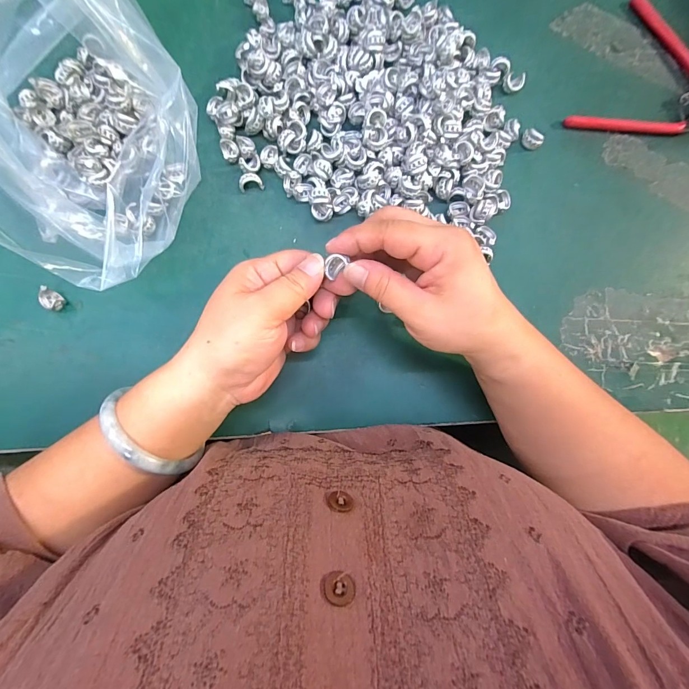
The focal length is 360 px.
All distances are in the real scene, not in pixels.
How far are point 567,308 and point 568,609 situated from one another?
0.762 ft

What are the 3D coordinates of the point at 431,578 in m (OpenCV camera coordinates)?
(0.037, 0.100, 0.154)

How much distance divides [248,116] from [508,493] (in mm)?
326

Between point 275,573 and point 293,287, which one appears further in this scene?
point 293,287

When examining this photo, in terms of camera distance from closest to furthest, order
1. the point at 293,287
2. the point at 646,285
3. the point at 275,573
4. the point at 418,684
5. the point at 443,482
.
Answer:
the point at 418,684, the point at 275,573, the point at 443,482, the point at 293,287, the point at 646,285

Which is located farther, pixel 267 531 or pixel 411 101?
pixel 411 101

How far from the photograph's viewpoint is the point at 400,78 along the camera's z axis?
0.290m

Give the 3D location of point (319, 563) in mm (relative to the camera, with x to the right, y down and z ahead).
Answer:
(-11, 95, 158)

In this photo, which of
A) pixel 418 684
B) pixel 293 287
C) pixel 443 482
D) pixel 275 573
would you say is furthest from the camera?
pixel 293 287

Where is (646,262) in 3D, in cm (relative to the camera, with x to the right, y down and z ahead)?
(25.8, -7.0, 30.9)

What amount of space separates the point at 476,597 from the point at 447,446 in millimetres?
91

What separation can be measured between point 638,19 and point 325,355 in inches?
16.43

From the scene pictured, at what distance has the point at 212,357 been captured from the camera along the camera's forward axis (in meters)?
0.201

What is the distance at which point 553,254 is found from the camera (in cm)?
30.8

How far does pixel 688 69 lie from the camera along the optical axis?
0.323 metres

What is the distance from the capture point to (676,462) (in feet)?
0.798

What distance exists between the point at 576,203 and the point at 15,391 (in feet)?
1.576

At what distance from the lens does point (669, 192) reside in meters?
0.314

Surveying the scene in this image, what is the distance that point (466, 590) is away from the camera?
0.491 feet

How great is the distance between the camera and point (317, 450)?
23.7 centimetres

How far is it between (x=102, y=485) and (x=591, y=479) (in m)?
0.303

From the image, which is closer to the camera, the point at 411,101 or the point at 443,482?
the point at 443,482

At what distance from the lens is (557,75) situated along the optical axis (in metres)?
0.320
